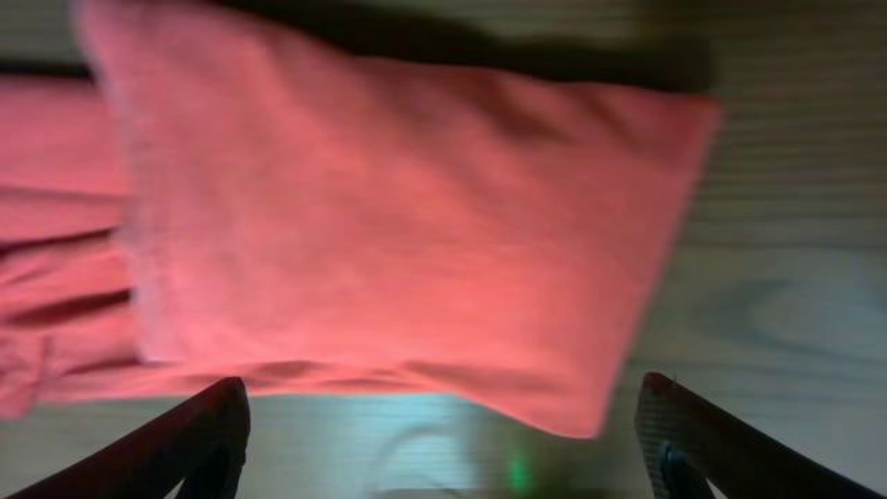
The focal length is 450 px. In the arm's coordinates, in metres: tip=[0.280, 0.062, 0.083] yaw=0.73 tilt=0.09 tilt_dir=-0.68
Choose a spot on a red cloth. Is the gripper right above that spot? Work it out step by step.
Red cloth: pixel (398, 226)
Spot straight below the gripper: (437, 255)
Error right in the image ≈ -0.013 m
Error up in the image ≈ 0.010 m
Image right, in the arm's axes = (cos(yaw), sin(yaw)) = (cos(0.73), sin(0.73)) = (0.745, 0.667)
Image up, in the arm's axes = (-sin(yaw), cos(yaw)) = (-0.667, 0.745)
Move = error right × image right + error up × image up = -0.013 × (0.745, 0.667) + 0.010 × (-0.667, 0.745) = (-0.016, -0.001) m
Goal = tip + move = (0.280, 0.062) + (-0.016, -0.001) = (0.264, 0.061) m
Distance to move = √((-0.016)² + (-0.001)²) = 0.016 m
Lined up (within 0.02 m)? 0.016 < 0.02, so yes
